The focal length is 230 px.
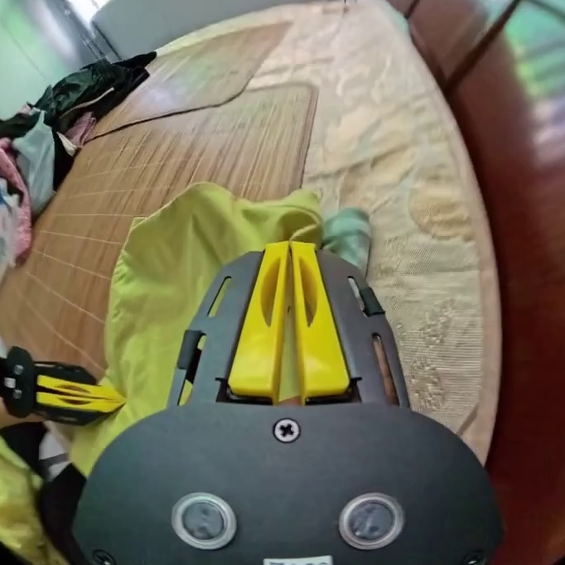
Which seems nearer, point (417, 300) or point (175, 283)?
point (417, 300)

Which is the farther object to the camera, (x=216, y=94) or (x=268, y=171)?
(x=216, y=94)

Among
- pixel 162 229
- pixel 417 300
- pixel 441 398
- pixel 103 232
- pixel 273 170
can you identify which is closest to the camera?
pixel 441 398

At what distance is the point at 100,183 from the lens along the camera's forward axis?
446 millimetres

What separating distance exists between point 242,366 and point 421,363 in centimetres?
15.0

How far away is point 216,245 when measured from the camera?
235mm

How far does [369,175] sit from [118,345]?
1.256ft

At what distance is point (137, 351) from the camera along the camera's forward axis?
25.1 centimetres

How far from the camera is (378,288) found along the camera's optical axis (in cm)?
18.9

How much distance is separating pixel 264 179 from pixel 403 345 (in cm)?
28.0

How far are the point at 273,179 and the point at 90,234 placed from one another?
0.414 m

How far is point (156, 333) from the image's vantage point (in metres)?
0.251

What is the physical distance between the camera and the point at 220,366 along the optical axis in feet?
0.224

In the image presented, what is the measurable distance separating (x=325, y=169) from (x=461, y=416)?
312 millimetres

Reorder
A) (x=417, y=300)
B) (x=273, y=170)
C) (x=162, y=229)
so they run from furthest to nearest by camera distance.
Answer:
(x=273, y=170) > (x=162, y=229) > (x=417, y=300)

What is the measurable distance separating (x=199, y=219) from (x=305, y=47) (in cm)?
62.1

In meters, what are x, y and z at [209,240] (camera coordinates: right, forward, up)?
(-0.079, 0.237, 0.043)

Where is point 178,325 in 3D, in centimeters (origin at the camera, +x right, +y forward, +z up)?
(-11.8, 24.7, -5.1)

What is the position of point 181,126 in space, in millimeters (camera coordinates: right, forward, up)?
(-240, 425, 349)

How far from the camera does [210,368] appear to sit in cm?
6.8

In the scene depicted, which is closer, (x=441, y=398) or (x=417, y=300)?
(x=441, y=398)

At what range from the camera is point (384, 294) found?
18.4 cm

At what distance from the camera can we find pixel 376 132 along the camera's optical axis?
0.810 ft
